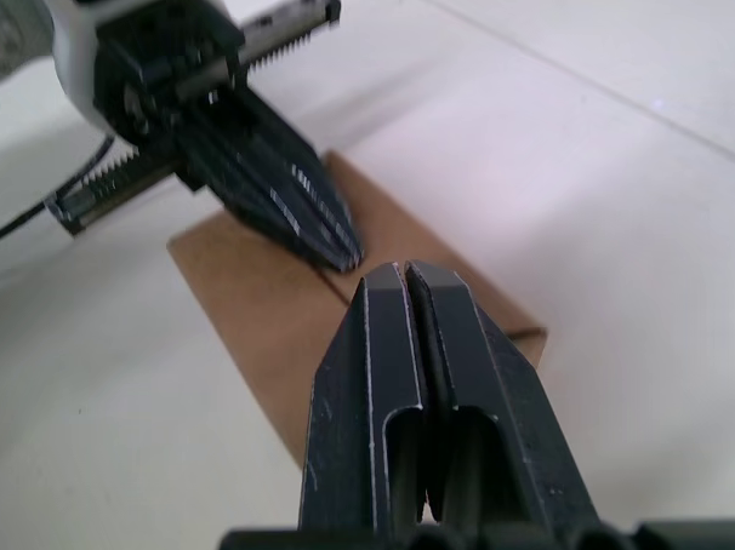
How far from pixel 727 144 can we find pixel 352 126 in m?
0.202

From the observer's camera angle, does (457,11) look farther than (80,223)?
Yes

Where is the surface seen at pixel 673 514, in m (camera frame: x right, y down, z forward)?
(0.096, 0.075, 0.151)

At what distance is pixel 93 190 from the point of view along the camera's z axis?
15.9 centimetres

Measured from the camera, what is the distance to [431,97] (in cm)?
29.8

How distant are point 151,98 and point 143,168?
0.031 meters

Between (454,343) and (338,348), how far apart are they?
0.054ft

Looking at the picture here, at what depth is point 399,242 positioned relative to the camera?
0.143 m

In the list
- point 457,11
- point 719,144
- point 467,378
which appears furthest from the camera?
point 457,11

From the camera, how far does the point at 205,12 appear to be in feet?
0.484

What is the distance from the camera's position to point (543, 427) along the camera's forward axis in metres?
0.061

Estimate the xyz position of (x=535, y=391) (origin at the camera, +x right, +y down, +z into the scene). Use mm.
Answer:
(23, 16, 65)

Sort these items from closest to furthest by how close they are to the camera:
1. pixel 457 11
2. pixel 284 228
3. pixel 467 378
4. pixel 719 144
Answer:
pixel 467 378 < pixel 284 228 < pixel 719 144 < pixel 457 11

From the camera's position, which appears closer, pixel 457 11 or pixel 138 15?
pixel 138 15

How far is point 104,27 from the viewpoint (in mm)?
140

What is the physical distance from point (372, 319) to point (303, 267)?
0.248ft

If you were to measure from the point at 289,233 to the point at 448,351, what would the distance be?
8.1 cm

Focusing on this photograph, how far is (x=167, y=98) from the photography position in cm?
14.5

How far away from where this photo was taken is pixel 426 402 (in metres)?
0.063

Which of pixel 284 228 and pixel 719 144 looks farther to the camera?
pixel 719 144

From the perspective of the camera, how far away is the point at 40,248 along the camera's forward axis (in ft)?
0.847

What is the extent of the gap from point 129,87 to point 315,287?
0.092m

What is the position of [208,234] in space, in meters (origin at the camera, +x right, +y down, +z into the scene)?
(-0.054, -0.014, 0.157)
